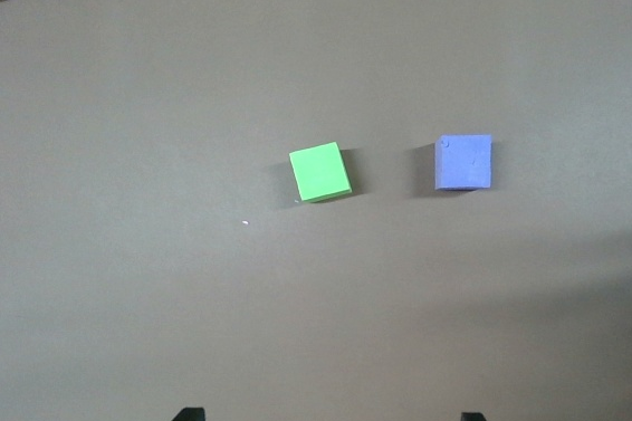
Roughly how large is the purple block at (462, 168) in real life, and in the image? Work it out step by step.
True size ≈ 6.3 cm
Edges: (462, 135), (462, 189)
Apparent size = 189 - 135 = 54 px
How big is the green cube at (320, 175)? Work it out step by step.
True size ≈ 6.3 cm
Edges: (313, 147), (327, 198)
Apparent size = √((327 - 313)² + (198 - 147)²) = 53 px
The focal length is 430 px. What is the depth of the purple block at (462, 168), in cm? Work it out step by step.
Distance from the camera = focal length · true size / apparent size = 430 · 6.3 / 54 = 50.2 cm
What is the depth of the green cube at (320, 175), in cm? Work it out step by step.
Distance from the camera = focal length · true size / apparent size = 430 · 6.3 / 53 = 51.1 cm
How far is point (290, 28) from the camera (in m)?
0.563
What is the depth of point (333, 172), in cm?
52.4
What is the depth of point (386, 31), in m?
0.560
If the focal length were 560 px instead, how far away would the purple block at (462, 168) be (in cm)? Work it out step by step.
Distance from the camera = focal length · true size / apparent size = 560 · 6.3 / 54 = 65.3 cm
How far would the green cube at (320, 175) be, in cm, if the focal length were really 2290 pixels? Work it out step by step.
Distance from the camera = focal length · true size / apparent size = 2290 · 6.3 / 53 = 272.2 cm
